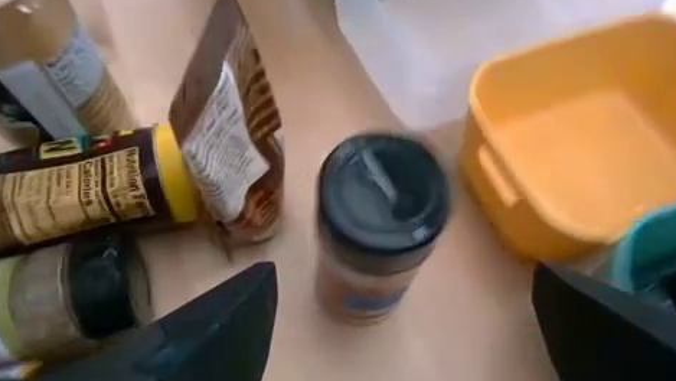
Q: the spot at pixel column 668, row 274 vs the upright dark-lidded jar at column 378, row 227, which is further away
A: spot at pixel column 668, row 274
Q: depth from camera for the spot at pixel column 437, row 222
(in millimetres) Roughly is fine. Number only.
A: 143
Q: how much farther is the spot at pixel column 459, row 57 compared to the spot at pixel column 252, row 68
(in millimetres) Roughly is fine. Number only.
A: 119
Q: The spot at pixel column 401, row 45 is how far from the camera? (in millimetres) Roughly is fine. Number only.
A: 233
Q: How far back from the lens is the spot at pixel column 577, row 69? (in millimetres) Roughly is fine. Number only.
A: 271
